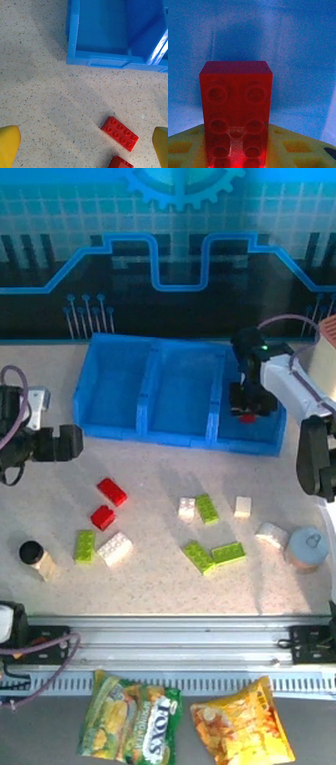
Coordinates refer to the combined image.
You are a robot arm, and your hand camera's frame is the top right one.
how much do we translate the arm in the plane at right angles to the fingers to target the red brick at <235, 96>
=> 1 mm left, 34 mm up
distance camera the red brick at <235, 96>
=> about 68 mm
